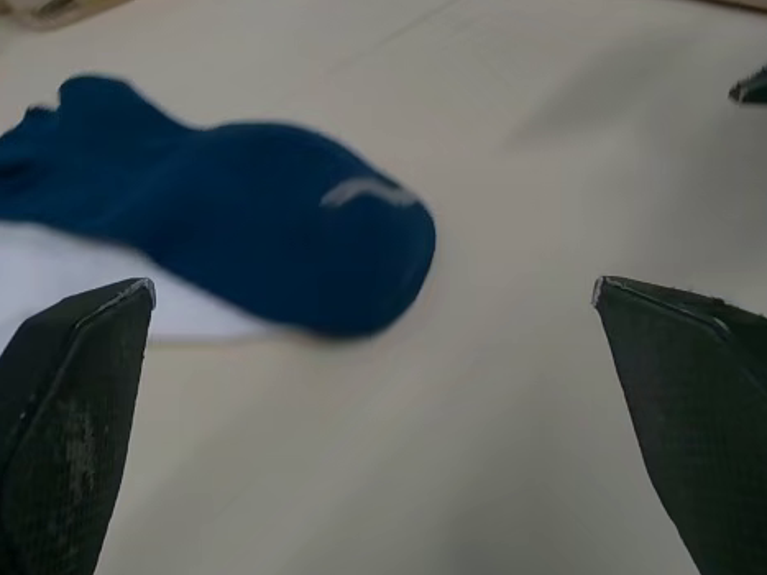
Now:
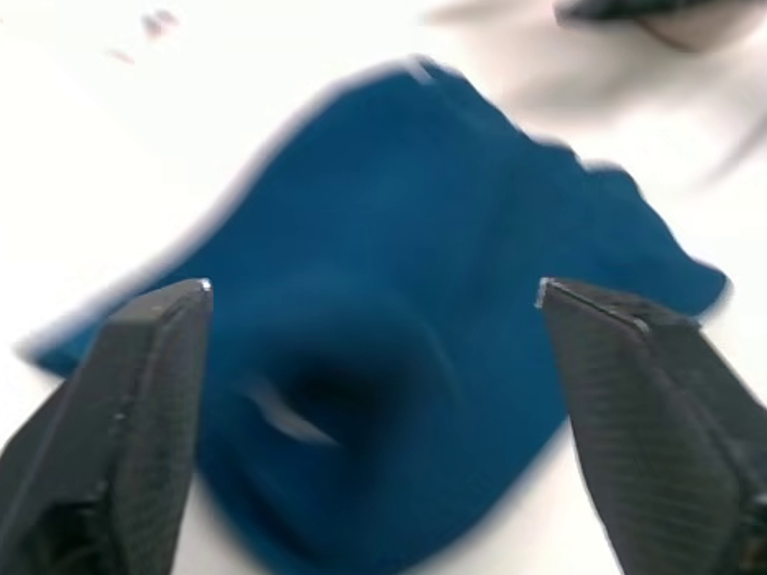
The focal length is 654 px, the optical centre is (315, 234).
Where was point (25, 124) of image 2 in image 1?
[219, 489]
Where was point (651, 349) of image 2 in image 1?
on the gripper
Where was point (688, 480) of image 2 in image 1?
on the gripper
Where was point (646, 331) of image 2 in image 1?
on the gripper
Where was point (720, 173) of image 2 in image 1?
out of view
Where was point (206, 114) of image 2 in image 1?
[425, 384]
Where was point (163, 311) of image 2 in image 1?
on the gripper
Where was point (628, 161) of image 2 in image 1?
out of view
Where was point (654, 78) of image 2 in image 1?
out of view
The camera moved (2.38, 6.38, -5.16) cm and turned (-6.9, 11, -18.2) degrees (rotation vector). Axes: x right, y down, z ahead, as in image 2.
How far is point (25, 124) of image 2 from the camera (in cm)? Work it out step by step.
Match in image 1: (219, 489)
Lens distortion: small
Without the rotation = (219, 489) rotated by (6.9, -11, 18.2) degrees = (27, 352)
Parallax in y = 352 − 124 = 228 px
Pixels from centre = 352 − 234 = 118 px
Depth = (focal length × move down − pixels from centre × move ahead) / parallax = (654 × 6.38 − 118 × (-5.16)) / 228 = (4172.52 − (-608.88)) / 228 = 4781.4 / 228 = 21.0 cm
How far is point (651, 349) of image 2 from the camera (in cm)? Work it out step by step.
Match in image 1: it moves with the camera, so can't triangulate
Estimated depth ≈ 6.9 cm
